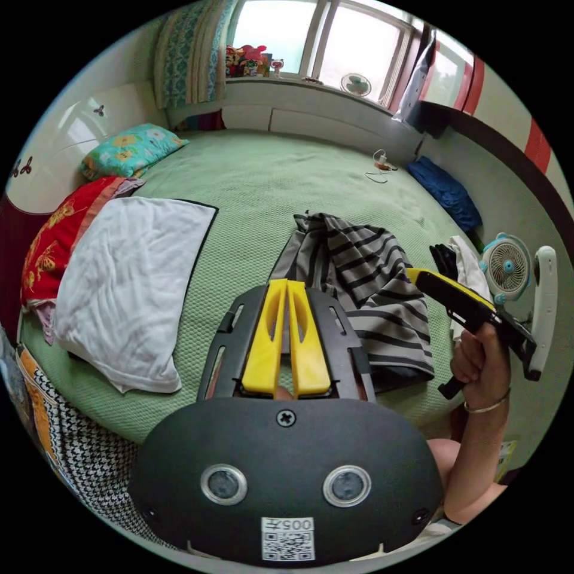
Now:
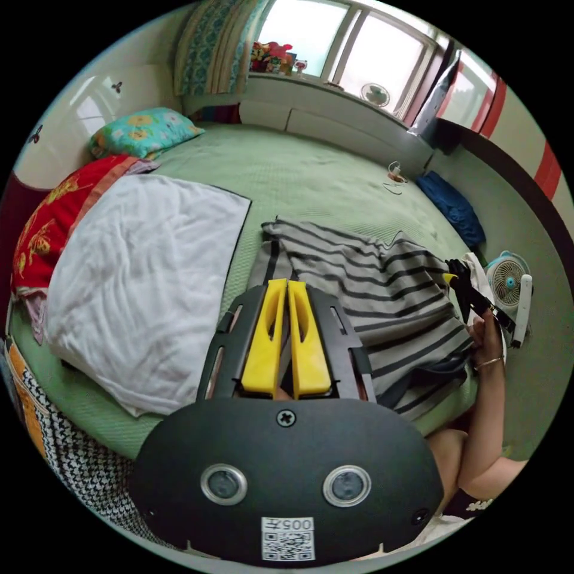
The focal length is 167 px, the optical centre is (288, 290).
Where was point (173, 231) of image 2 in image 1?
[147, 245]
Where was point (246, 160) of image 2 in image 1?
[222, 167]
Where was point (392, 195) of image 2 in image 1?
[375, 184]
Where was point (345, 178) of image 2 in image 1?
[322, 172]
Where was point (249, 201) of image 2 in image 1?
[214, 210]
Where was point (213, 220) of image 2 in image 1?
[180, 231]
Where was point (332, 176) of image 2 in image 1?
[307, 172]
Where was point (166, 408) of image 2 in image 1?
[143, 385]
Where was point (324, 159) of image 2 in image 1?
[304, 156]
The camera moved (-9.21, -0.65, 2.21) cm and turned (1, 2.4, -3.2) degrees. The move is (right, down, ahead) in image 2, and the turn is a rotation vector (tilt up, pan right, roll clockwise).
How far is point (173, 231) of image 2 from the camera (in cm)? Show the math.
Match in image 1: (147, 245)
Lens distortion: too large to triangulate
Depth ≈ 19.9 cm
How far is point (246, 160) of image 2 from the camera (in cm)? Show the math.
Match in image 1: (222, 167)
Lens distortion: too large to triangulate
Depth ≈ 46.5 cm
